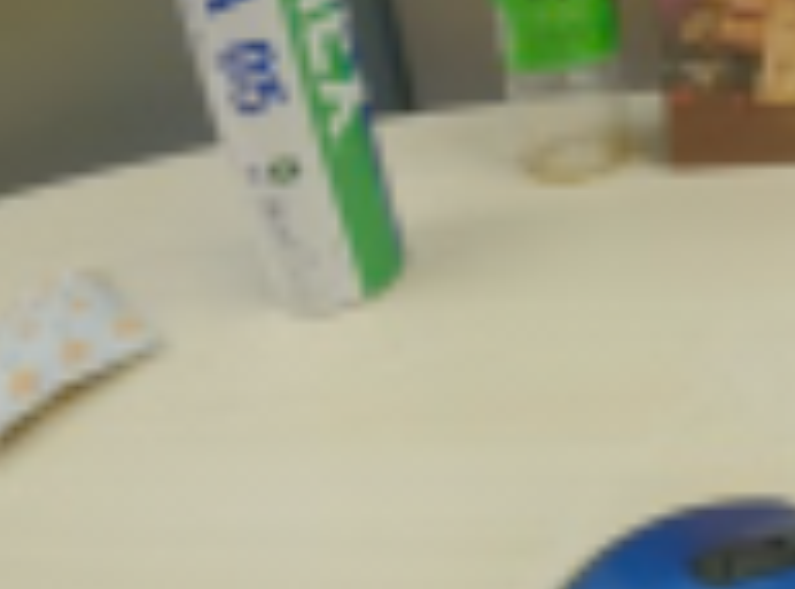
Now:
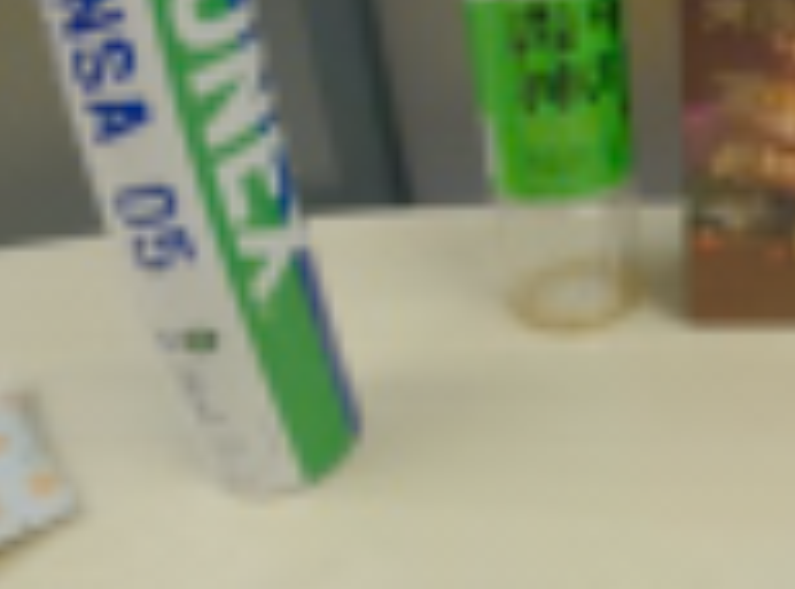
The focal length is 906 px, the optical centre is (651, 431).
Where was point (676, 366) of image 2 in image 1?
[663, 197]
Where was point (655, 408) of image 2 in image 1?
[649, 224]
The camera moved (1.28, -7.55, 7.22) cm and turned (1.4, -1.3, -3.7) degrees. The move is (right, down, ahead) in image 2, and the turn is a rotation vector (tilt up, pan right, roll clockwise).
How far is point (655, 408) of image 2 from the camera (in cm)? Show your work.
Match in image 1: (649, 224)
Lens distortion: small
With the camera's turn undone = (649, 224) rotated by (-1.4, 1.3, 3.7) degrees = (682, 248)
Disparity in y = 248 − 408 = -160 px
Pixels from centre = 248 − 431 = -183 px
Depth = (focal length × move down − pixels from centre × move ahead) ÷ disparity = (906 × (-7.55) − (-183) × 7.22) ÷ (-160) = (-6840.3 − (-1321.26)) ÷ (-160) = -5519.04 ÷ (-160) = 34.5 cm
